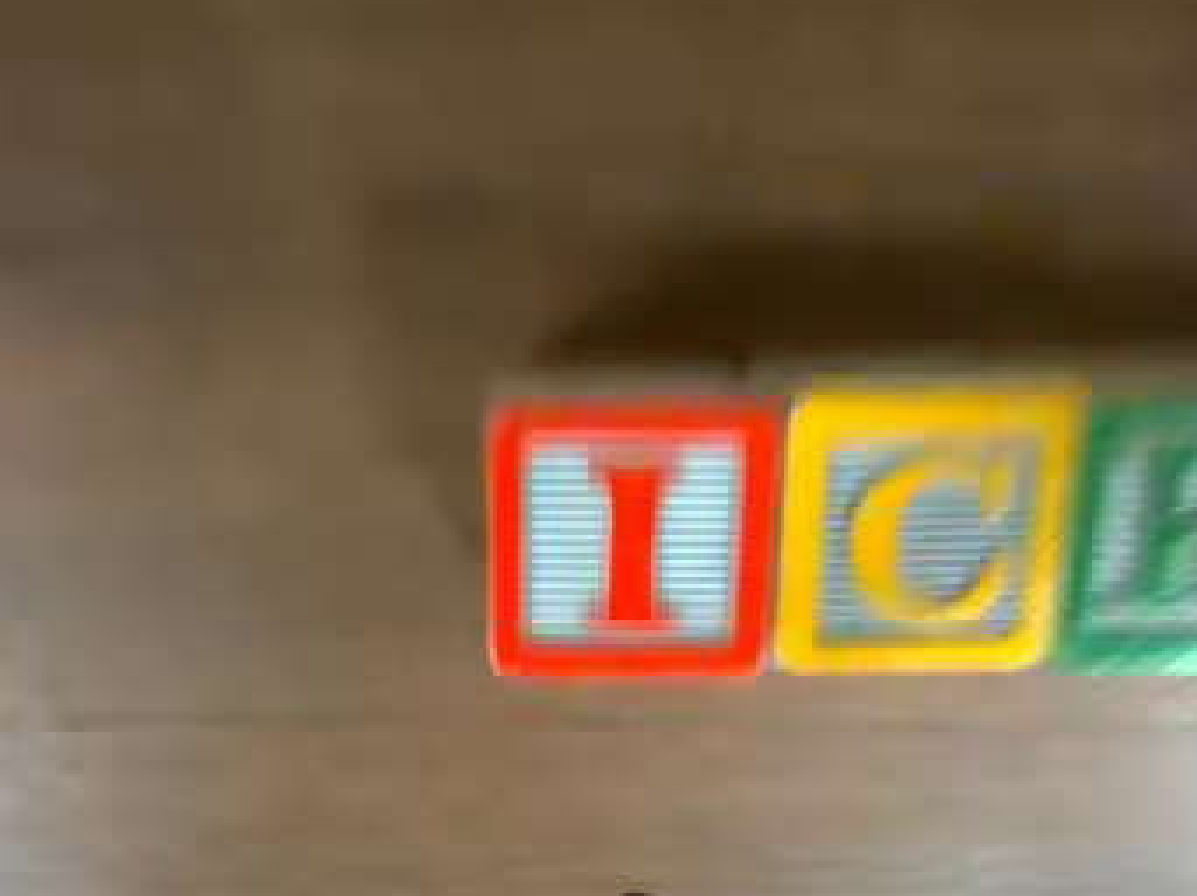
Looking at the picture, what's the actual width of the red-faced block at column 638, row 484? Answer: around 27 mm
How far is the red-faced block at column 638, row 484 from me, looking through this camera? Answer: around 110 mm
